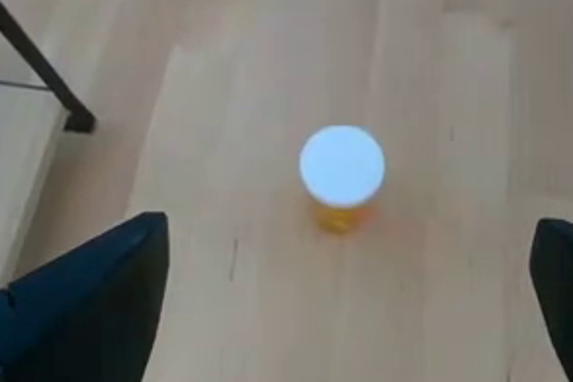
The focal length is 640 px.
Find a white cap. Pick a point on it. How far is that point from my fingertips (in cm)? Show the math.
Where the fingertips would meet: at (353, 249), depth: about 11.0 cm
White cap: at (343, 159), depth: about 33.7 cm
Ahead = object depth - fingertip depth = 33.7 - 11.0 = 22.7 cm
Right of the fingertips: about 1.6 cm
Down from the fingertips: about -0.8 cm
Distance = sqrt(ahead^2 + right^2 + down^2) = sqrt(22.7^2 + 1.6^2 + (-0.8)^2) = 22.8 cm
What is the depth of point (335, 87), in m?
0.433
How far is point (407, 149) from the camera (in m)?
0.413
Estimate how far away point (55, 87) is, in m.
0.367
